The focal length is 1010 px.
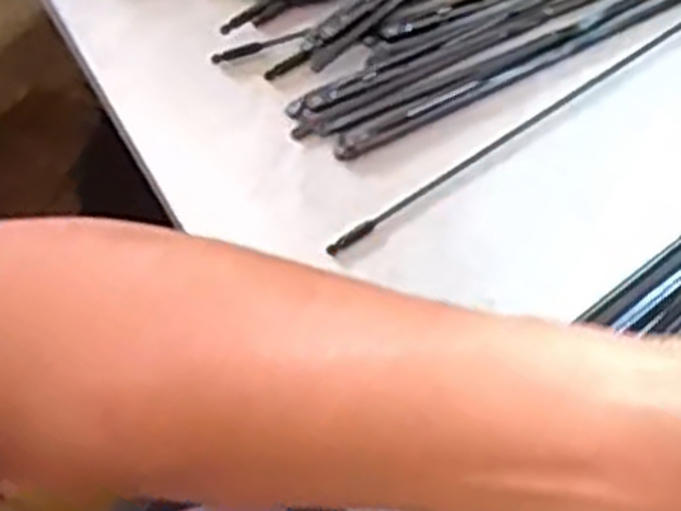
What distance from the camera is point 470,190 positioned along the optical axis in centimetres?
33.7

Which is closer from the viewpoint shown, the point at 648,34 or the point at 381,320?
the point at 381,320

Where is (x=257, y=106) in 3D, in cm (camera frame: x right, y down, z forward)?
(-2.7, -5.1, 35.8)

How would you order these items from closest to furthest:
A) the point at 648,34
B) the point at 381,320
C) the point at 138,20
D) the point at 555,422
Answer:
1. the point at 555,422
2. the point at 381,320
3. the point at 648,34
4. the point at 138,20

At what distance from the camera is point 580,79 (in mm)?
339

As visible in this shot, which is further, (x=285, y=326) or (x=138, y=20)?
(x=138, y=20)

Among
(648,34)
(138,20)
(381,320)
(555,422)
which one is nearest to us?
(555,422)

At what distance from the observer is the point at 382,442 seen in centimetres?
24.0

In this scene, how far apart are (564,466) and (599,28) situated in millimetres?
183

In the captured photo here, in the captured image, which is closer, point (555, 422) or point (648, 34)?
point (555, 422)

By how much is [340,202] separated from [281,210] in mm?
19

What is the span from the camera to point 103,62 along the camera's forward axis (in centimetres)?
37.5

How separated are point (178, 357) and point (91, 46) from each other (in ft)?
0.532

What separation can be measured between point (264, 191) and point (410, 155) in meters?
0.049

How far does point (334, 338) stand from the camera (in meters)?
0.246

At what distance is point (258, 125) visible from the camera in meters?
0.357

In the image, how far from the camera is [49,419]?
26.1cm

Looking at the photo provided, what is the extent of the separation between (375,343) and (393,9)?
0.154 metres

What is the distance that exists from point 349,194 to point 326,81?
0.042 m

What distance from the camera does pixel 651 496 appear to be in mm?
212

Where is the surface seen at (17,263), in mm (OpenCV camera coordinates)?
(-76, 1, 276)

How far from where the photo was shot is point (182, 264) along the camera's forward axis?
270 mm

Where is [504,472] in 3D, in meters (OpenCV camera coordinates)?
(0.037, 0.048, 0.226)
